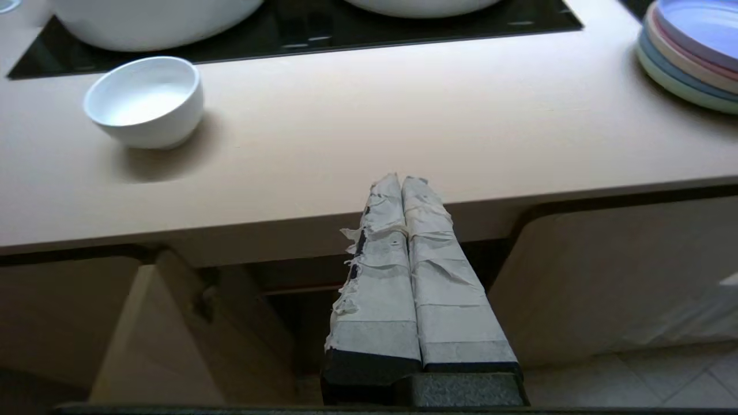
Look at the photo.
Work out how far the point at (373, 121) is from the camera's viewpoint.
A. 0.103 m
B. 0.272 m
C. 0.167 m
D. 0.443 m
D.

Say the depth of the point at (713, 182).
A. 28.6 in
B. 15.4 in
B.

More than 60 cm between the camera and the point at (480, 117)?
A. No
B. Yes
A.

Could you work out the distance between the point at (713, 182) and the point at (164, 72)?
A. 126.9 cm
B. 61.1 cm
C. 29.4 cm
B.

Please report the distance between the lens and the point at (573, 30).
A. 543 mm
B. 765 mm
A.

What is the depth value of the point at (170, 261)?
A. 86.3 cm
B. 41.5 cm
B.

